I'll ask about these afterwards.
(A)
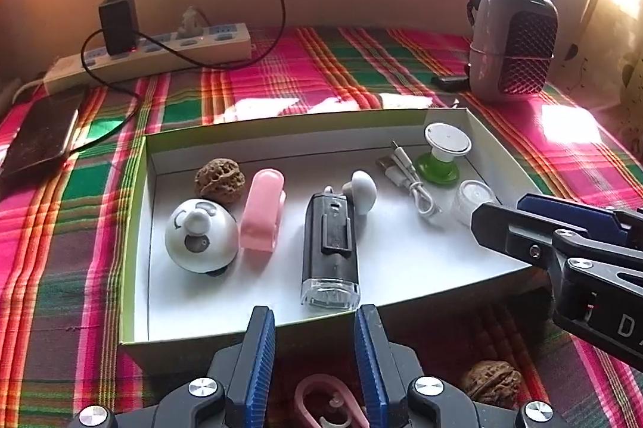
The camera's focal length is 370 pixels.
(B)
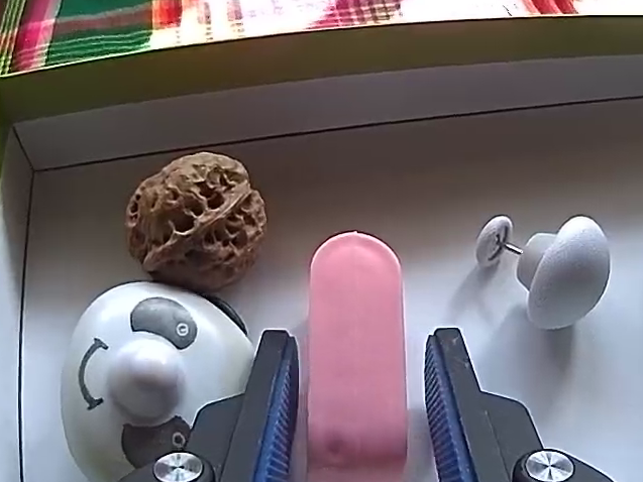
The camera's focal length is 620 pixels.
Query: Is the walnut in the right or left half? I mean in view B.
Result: left
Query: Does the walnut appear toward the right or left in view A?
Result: right
